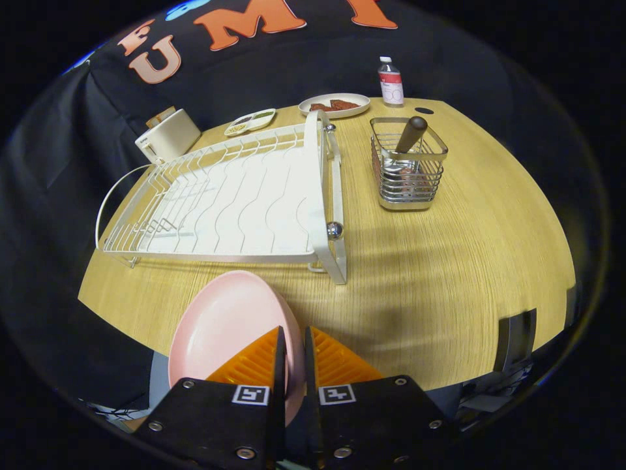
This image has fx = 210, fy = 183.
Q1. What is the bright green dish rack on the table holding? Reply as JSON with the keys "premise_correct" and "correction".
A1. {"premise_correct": false, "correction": "The dish rack is white, not bright green, and it looks empty."}

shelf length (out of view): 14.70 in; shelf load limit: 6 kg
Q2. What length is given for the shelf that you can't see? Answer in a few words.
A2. 14.70 in

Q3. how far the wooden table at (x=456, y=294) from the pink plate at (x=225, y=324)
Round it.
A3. Roughly 24 cm.

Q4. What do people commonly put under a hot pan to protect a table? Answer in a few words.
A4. A trivet or heatproof mat

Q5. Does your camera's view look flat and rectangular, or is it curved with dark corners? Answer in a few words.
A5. Curved, with dark corners

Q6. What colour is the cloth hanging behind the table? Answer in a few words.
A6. Black

